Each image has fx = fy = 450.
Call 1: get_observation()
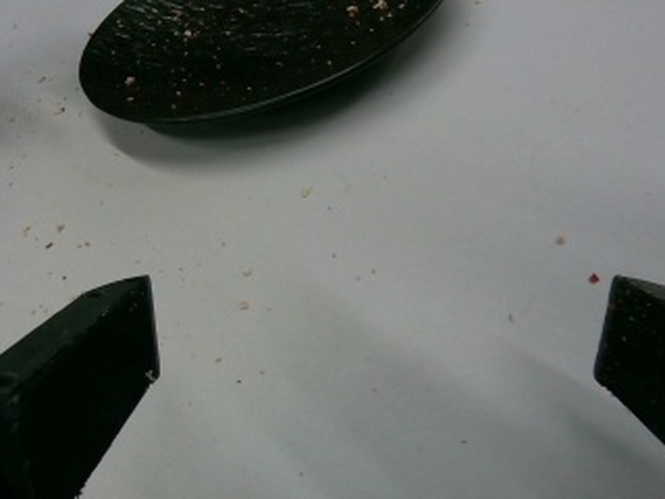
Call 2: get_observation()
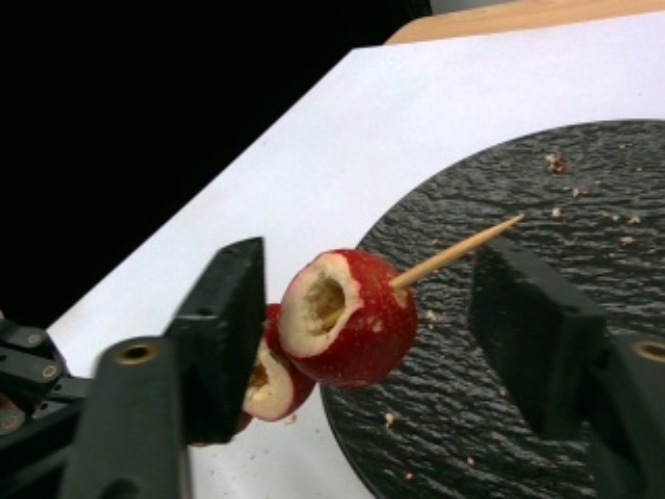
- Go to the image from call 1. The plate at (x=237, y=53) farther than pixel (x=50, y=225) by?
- Approx. 3.4 cm.
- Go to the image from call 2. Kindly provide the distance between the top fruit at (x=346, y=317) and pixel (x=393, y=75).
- Approx. 41.1 cm.
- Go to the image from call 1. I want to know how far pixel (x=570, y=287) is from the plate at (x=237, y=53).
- Approx. 19.6 cm.
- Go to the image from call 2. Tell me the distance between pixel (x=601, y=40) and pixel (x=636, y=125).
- Approx. 13.7 cm.
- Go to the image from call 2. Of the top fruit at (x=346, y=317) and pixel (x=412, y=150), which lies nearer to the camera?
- The top fruit at (x=346, y=317).
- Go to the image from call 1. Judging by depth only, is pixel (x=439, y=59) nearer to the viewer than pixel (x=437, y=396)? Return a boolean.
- False
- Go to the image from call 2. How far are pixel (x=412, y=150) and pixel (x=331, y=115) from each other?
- Approx. 15.1 cm.
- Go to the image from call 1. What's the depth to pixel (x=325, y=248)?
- Approx. 15.7 cm.
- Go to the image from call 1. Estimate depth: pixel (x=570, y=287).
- Approx. 12.7 cm.
